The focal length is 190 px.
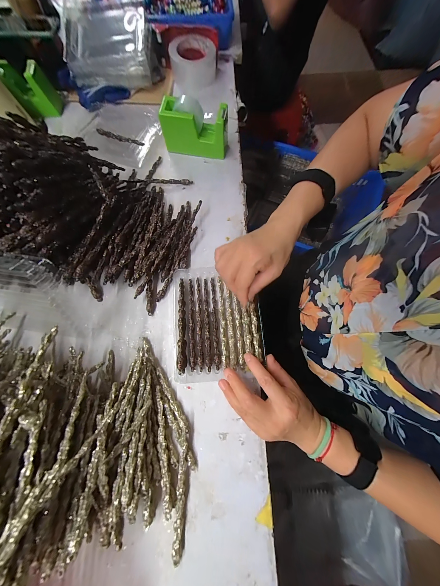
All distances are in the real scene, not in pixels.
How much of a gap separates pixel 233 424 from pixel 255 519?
11.0cm

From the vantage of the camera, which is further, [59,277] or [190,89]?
[190,89]

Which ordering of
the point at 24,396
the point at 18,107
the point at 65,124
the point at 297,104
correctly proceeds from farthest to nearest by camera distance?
the point at 297,104, the point at 65,124, the point at 18,107, the point at 24,396

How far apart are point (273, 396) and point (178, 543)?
0.219 meters

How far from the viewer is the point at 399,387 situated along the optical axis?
17.9 centimetres

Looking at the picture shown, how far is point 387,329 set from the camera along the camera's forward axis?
18.1 cm

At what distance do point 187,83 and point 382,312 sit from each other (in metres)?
0.638

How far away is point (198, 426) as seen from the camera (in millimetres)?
280

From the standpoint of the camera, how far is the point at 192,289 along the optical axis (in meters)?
0.334

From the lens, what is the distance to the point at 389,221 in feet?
0.623

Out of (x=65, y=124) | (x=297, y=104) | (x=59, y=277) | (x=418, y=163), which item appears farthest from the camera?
(x=297, y=104)

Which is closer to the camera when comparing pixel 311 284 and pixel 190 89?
pixel 311 284

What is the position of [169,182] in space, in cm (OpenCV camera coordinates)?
(-10.5, -22.9, 39.1)

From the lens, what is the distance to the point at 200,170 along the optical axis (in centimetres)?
41.2

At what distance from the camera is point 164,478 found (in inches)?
9.86

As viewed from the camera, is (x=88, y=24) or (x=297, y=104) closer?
(x=88, y=24)

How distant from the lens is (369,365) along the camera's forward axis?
0.643 ft

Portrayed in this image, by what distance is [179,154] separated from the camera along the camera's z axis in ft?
1.388

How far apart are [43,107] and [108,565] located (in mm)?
838

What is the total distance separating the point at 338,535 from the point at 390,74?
3.111m

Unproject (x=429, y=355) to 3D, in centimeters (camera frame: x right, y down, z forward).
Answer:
(17.7, 5.3, 15.9)

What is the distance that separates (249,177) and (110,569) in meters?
1.044

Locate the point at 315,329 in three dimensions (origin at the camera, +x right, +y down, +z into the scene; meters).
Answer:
(0.147, 0.056, 0.290)
